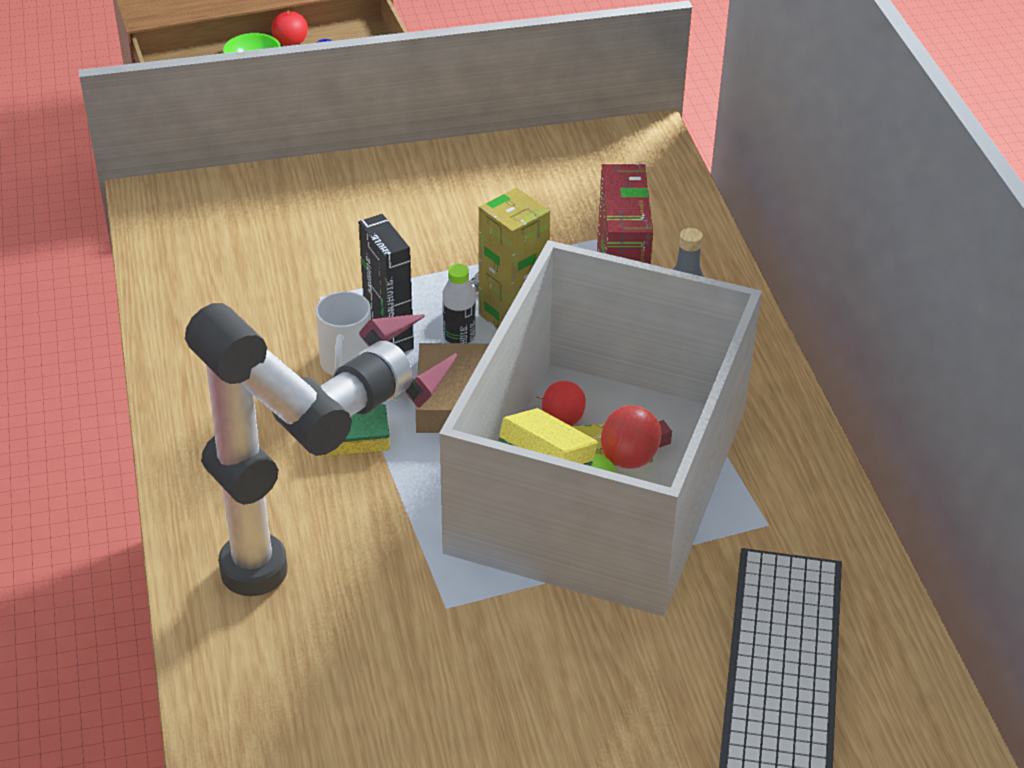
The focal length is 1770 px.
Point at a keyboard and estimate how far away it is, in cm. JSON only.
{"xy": [782, 663], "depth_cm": 214.6}
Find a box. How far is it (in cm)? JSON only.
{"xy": [386, 274], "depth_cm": 245.8}
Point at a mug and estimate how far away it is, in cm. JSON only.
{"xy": [341, 328], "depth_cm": 246.8}
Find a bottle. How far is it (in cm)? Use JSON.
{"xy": [458, 306], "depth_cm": 251.4}
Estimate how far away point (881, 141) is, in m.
2.39
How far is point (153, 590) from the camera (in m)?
2.24
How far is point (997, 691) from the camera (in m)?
2.28
